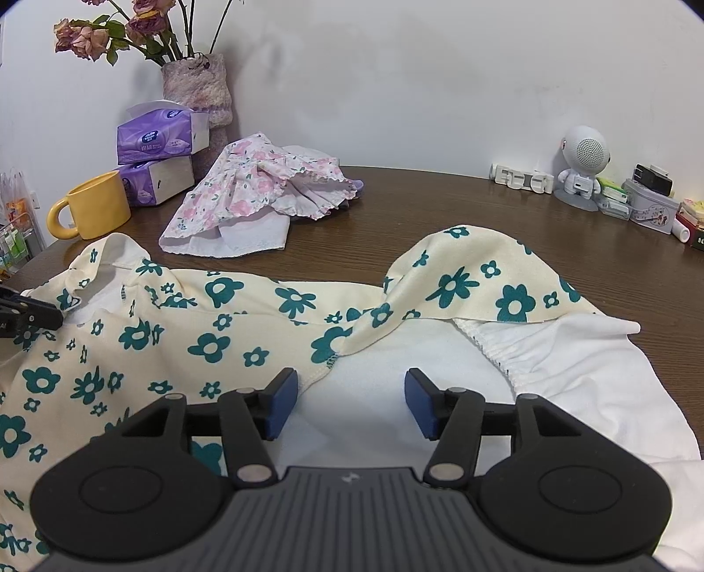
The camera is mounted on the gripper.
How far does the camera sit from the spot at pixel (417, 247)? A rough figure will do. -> approx. 8 in
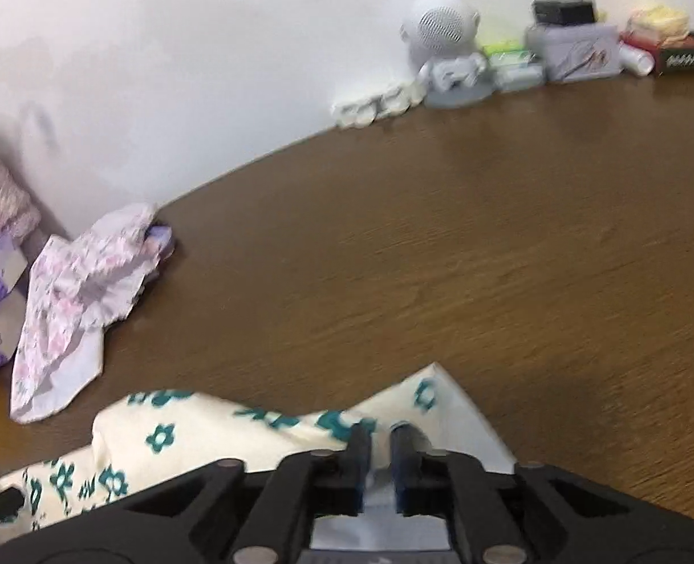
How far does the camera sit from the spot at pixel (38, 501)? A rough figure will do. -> approx. 9 in
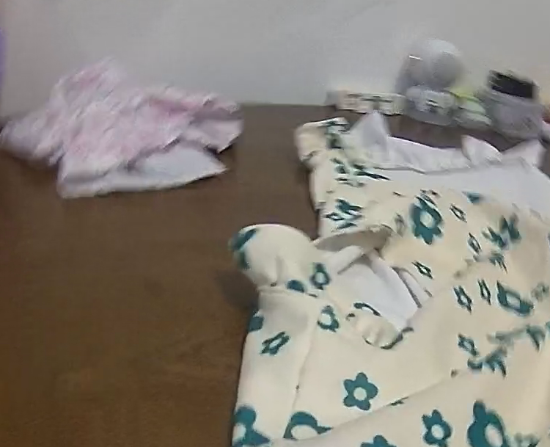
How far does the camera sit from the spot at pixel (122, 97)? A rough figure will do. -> approx. 21 in
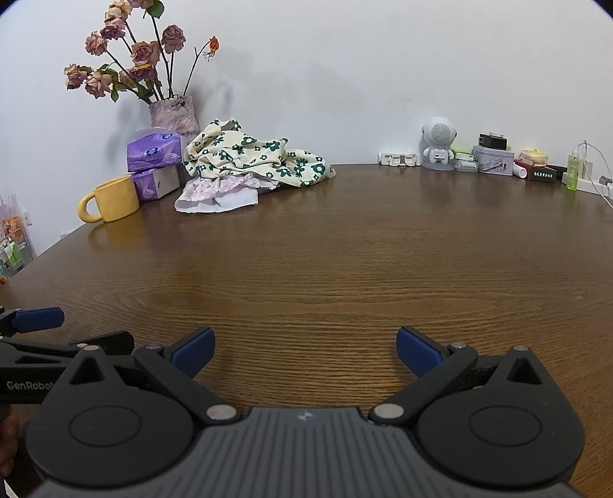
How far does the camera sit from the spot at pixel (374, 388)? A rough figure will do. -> approx. 6 in
